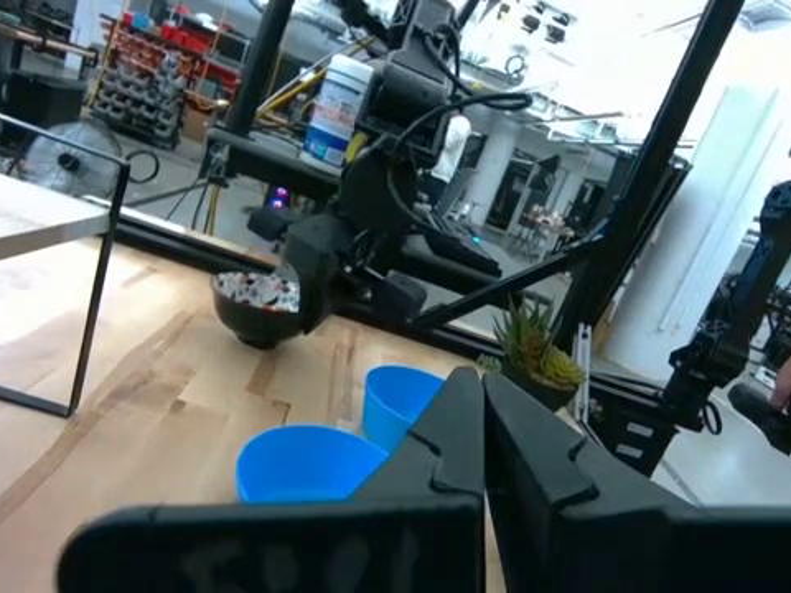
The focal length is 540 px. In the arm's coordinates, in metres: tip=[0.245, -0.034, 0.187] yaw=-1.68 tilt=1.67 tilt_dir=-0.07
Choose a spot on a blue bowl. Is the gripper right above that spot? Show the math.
Blue bowl: at (304, 463)
Where the gripper would land: below the picture
Error right in the picture: about -0.041 m
Error up in the picture: about 0.270 m
Picture right, in the arm's axes = (cos(yaw), sin(yaw)) = (cos(-1.68), sin(-1.68)) = (-0.109, -0.994)
Picture up, in the arm's axes = (-sin(yaw), cos(yaw)) = (0.994, -0.109)
Move = error right * picture right + error up * picture up = -0.041 * (-0.109, -0.994) + 0.270 * (0.994, -0.109) = (0.273, 0.011) m
Target = tip + move = (0.245, -0.034) + (0.273, 0.011) = (0.518, -0.023) m
Distance to move = sqrt(0.273^2 + 0.011^2) = 0.273 m
Lined up (within 0.02 m)? 0.273 >= 0.02, so no
